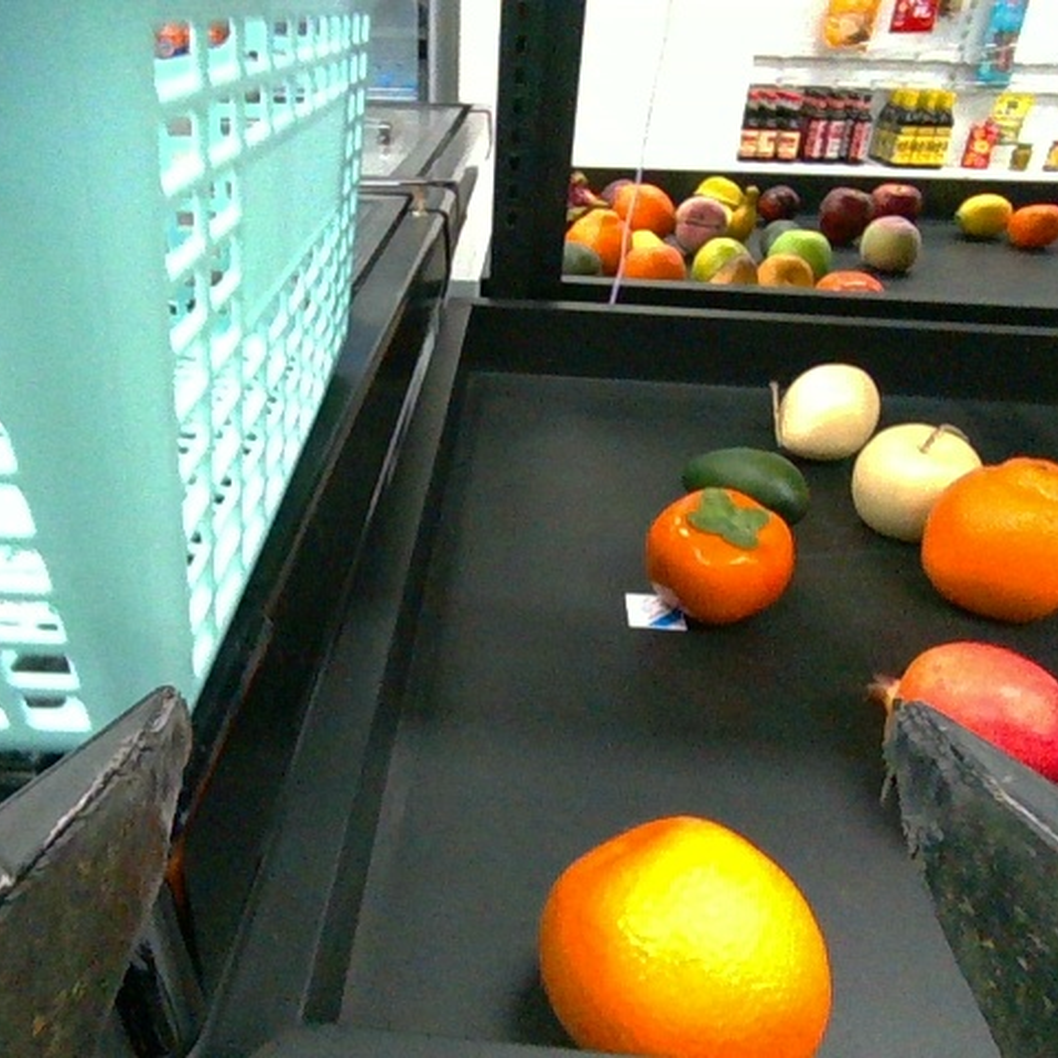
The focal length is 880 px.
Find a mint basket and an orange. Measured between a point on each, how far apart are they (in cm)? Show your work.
Mint basket: pixel (18, 355), depth ~ 15.6 cm
Orange: pixel (686, 937), depth ~ 28.6 cm
Offset across the image ~ 22.4 cm
Depth offset = 28.6 - 15.6 = 13.0 cm
Distance = sqrt(offset across the image**2 + depth offset**2) = sqrt(22.4**2 + 13.0**2) = 25.9 cm
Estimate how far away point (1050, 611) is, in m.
0.56
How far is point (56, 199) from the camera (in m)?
0.14
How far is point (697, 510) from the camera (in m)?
0.56
